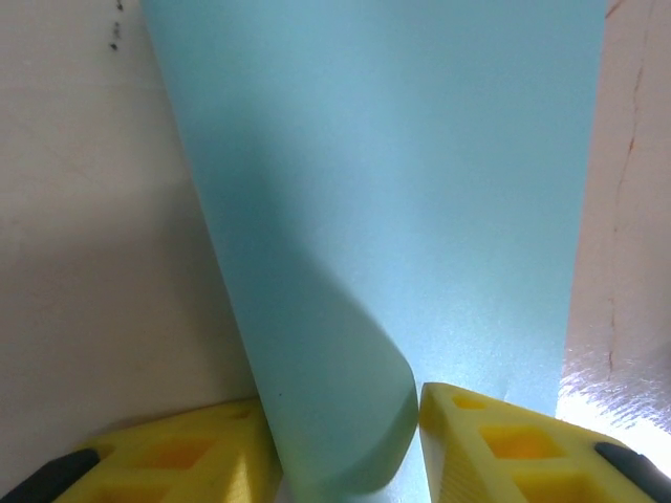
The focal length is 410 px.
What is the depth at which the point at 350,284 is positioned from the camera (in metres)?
0.078

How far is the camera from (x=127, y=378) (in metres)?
0.074

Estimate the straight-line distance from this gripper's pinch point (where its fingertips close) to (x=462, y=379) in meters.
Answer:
0.033

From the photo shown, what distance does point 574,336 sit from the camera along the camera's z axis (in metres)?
0.126

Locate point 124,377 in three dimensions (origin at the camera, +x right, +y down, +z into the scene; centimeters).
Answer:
(-3.8, 2.3, 7.4)

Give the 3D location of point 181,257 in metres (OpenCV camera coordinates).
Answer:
(-0.026, 0.001, 0.070)

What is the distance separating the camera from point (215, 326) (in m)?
0.077

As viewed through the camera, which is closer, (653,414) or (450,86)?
(450,86)

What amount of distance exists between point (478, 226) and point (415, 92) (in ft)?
0.111

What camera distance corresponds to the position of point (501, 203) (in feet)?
0.303

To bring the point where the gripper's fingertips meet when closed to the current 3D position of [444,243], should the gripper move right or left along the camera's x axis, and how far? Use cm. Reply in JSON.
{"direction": "right", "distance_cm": 2.2}

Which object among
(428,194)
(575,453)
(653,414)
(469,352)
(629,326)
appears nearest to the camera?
(575,453)

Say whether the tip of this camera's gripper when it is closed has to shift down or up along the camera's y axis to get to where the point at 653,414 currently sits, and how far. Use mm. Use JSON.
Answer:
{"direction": "down", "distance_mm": 33}

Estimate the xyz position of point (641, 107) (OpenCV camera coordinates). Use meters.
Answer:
(0.076, -0.036, 0.102)

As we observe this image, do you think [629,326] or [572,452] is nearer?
[572,452]

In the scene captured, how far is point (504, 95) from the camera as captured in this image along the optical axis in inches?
3.24

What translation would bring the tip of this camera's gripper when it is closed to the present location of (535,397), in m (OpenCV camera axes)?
(0.060, 0.010, 0.032)

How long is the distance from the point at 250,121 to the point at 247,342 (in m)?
0.038

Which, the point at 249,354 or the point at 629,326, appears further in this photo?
the point at 629,326

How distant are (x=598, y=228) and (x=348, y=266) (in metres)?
0.079

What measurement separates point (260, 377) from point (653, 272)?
130mm

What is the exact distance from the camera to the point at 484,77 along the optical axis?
0.258ft

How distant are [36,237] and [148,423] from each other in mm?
37

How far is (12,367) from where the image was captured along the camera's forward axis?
0.215 feet

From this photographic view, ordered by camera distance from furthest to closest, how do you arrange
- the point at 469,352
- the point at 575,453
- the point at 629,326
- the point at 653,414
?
1. the point at 653,414
2. the point at 629,326
3. the point at 469,352
4. the point at 575,453

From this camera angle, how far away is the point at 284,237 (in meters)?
0.069
